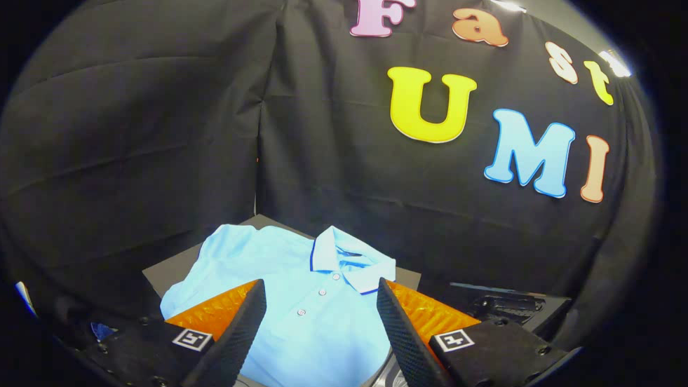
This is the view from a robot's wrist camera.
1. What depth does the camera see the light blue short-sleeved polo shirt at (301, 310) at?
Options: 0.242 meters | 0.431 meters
0.242 meters
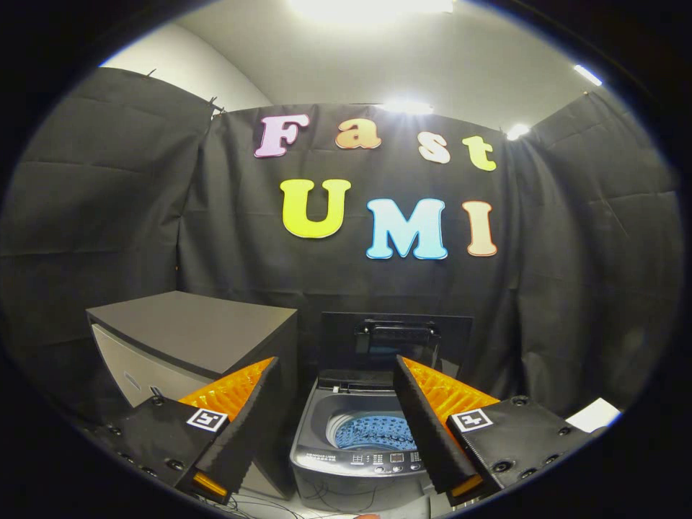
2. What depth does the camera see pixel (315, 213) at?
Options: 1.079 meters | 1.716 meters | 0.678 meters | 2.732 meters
1.079 meters
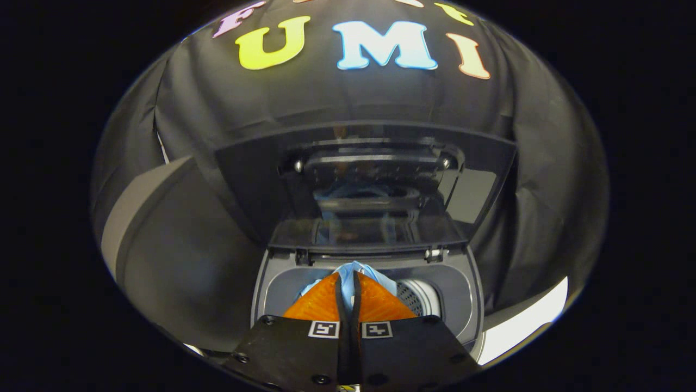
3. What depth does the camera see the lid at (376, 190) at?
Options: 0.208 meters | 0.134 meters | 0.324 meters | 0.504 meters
0.208 meters
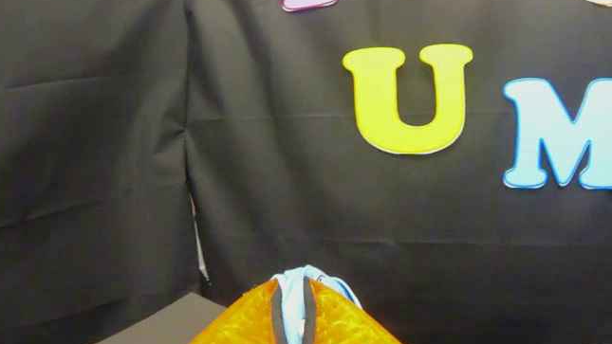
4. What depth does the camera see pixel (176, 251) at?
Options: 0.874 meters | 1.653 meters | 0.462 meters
0.874 meters
